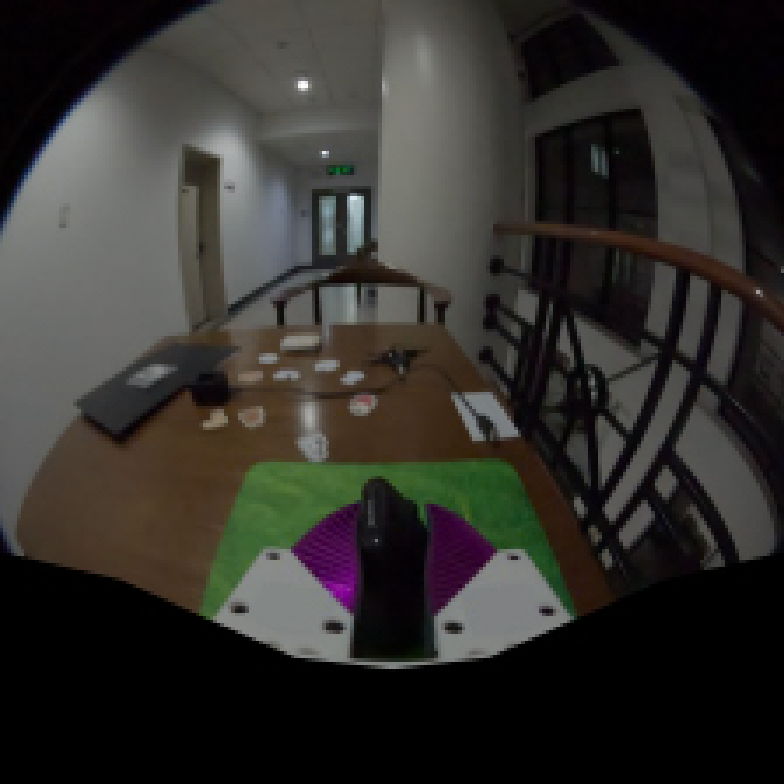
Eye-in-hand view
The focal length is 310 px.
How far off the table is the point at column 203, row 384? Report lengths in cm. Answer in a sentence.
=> It's 3.0cm up.
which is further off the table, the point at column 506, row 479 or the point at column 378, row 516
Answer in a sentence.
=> It's the point at column 378, row 516.
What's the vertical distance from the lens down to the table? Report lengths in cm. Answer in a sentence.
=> It's 20.5cm up.
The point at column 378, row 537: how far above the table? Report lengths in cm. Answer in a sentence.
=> It's 10.0cm up.
